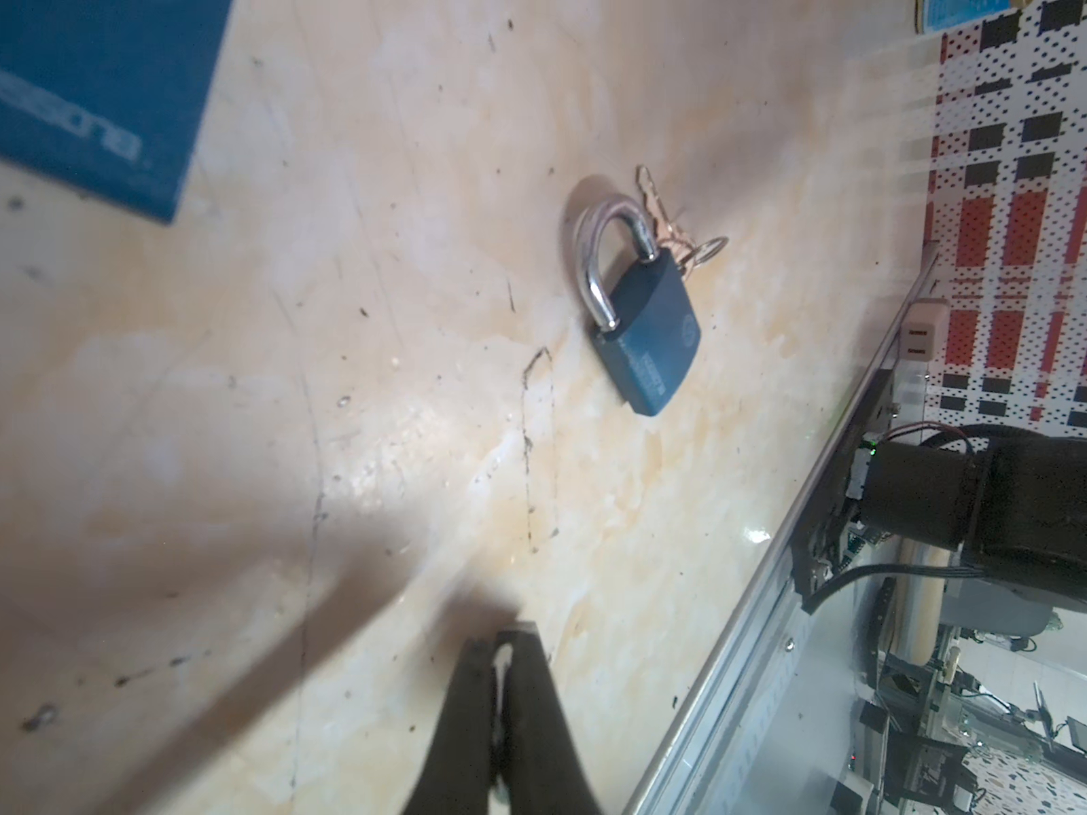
Q: Can u tell how long the dark padlock is
Answer in centimeters. No need to be exact.
A: ~6 cm
Q: What's the distance from my viewpoint to the dark padlock? Answer in centimeters. No need to be exact.
A: ~14 cm
